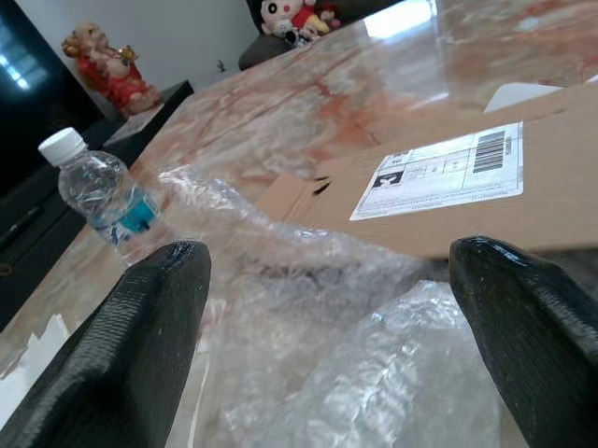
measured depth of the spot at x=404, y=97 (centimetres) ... 42
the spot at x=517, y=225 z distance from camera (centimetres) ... 17
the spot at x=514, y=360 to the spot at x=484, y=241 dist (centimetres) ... 3
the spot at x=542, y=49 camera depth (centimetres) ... 37
